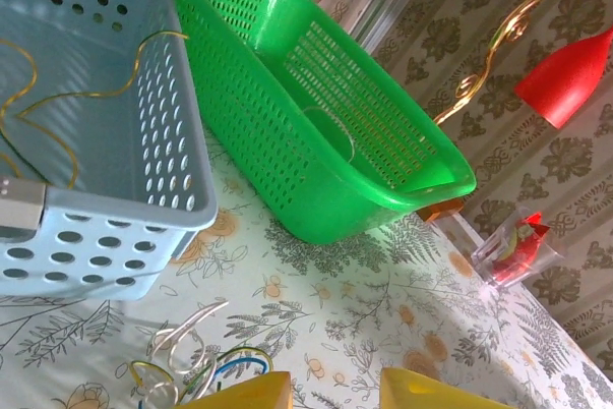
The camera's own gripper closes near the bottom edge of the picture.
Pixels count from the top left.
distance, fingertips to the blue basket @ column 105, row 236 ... 0.125 m
